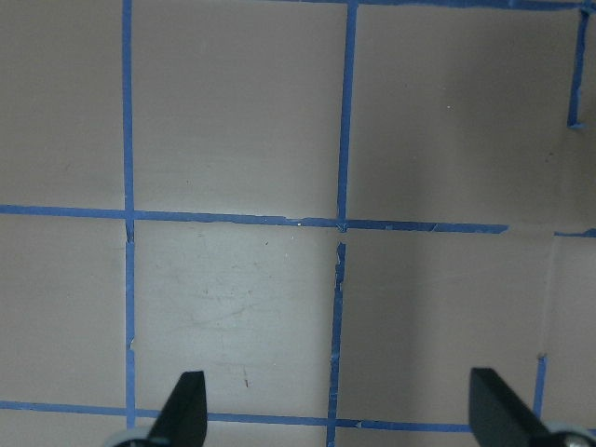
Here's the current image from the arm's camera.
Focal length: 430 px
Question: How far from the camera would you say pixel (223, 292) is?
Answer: About 49.5 cm.

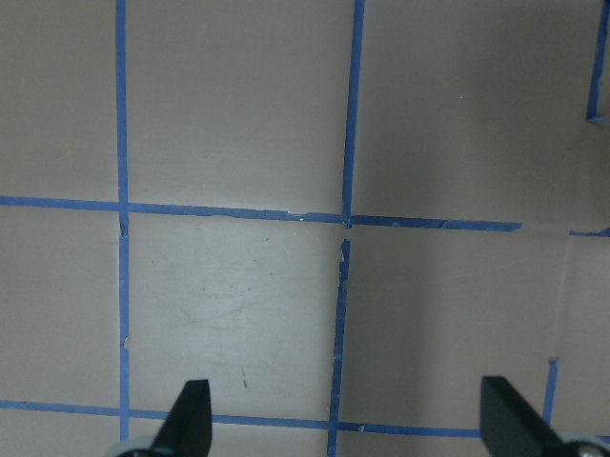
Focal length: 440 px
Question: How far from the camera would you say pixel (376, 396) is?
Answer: About 49.9 cm.

